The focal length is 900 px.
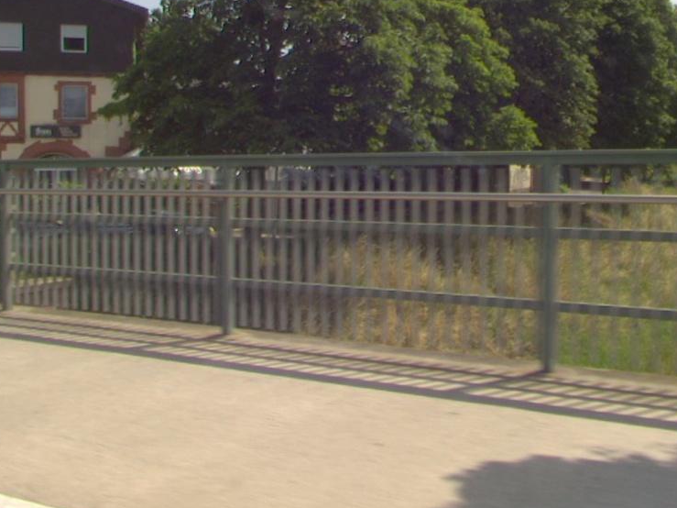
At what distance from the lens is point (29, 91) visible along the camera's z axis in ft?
148

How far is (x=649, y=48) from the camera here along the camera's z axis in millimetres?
44456

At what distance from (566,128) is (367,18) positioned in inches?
780

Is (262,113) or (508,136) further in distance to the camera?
(508,136)

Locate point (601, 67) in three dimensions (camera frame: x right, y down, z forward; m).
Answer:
(13.53, -9.19, 45.07)

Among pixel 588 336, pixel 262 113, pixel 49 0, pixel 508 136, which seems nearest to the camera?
pixel 262 113

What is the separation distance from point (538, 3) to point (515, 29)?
94.5 inches

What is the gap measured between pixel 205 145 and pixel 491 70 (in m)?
13.7

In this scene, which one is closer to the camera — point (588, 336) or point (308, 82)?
point (308, 82)

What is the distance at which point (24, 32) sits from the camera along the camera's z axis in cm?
4460

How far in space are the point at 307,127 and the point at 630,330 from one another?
15.7 m

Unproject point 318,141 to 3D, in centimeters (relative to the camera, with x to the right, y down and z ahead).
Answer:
(-50, -279, 2322)

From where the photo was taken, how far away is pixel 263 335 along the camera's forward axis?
22.4 metres

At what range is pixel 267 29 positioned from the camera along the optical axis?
2386cm

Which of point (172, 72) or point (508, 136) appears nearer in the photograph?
point (172, 72)

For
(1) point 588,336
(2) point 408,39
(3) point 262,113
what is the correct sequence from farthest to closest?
(1) point 588,336 > (2) point 408,39 > (3) point 262,113

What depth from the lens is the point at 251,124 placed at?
22.9 meters

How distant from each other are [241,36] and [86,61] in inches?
772

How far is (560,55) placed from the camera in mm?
39262

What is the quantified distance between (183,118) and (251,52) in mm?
3114

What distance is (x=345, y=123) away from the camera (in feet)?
84.3

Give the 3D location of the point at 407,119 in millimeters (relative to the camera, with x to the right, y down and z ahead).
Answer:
(1925, -3570, 24638)

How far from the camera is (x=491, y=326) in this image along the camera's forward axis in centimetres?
2857
